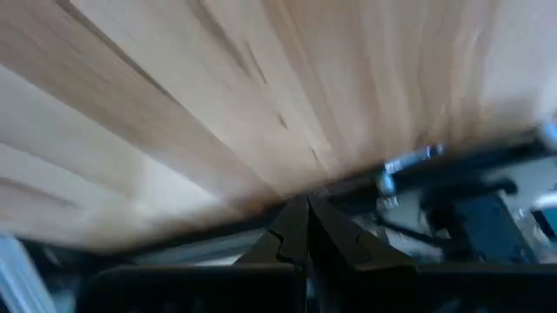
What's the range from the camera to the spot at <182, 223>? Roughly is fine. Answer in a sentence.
Judging by eye, the spot at <182, 223> is 26cm from the camera.
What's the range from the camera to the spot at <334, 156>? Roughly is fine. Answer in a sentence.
Judging by eye, the spot at <334, 156> is 19cm from the camera.
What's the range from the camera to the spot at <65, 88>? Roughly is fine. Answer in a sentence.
Judging by eye, the spot at <65, 88> is 12cm from the camera.
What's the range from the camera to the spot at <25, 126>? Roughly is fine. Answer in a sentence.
Judging by eye, the spot at <25, 126> is 13cm from the camera.
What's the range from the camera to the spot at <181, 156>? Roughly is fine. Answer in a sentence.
Judging by eye, the spot at <181, 156> is 17cm from the camera.
